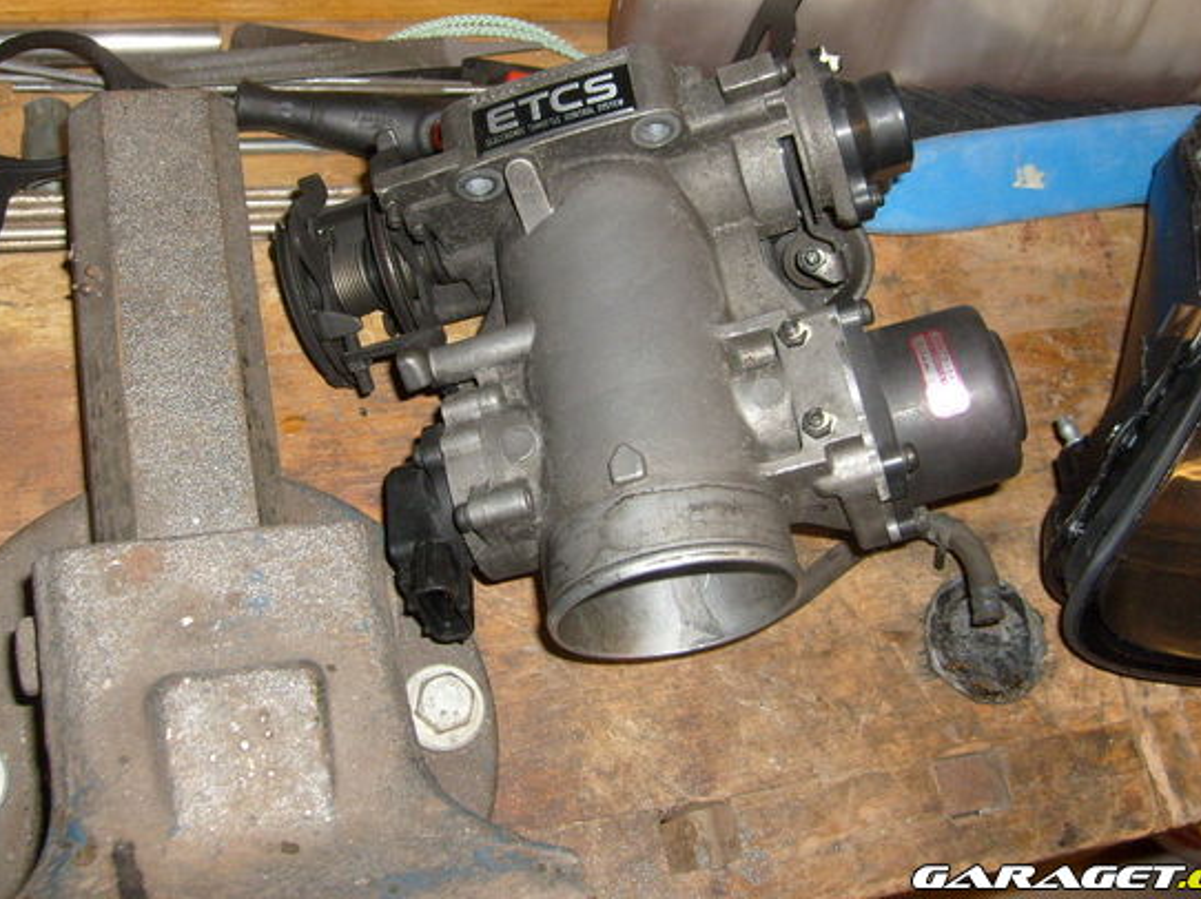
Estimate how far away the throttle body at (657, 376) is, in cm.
46.4
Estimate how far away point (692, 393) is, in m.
0.412
